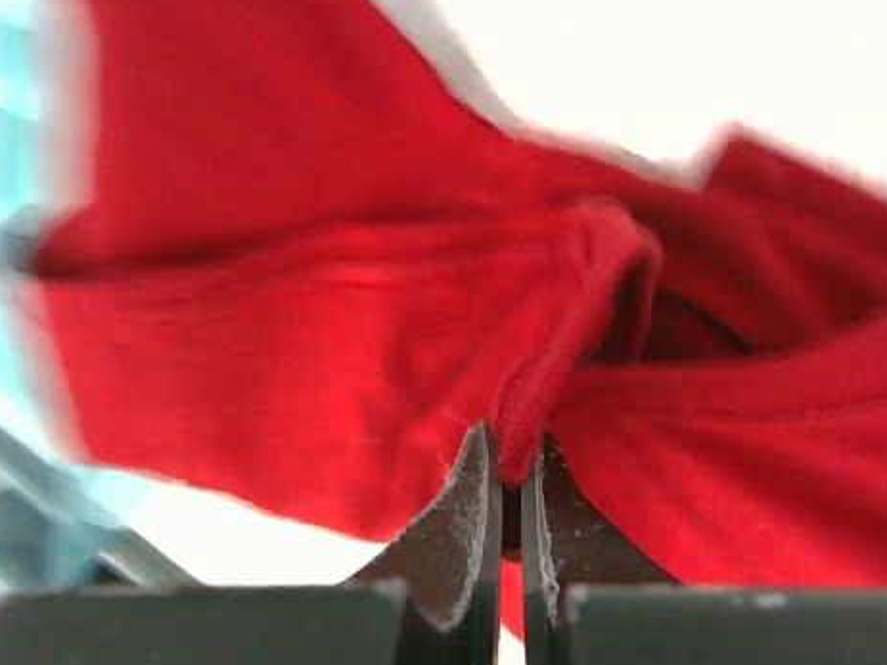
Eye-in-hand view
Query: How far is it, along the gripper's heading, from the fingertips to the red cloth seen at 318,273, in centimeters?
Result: The red cloth seen at 318,273 is 5.8 cm ahead.
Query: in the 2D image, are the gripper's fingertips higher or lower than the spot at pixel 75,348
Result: The gripper's fingertips are lower in the 2D image.
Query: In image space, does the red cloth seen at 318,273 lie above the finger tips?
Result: Yes.
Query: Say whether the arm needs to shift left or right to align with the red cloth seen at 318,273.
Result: Should be left.
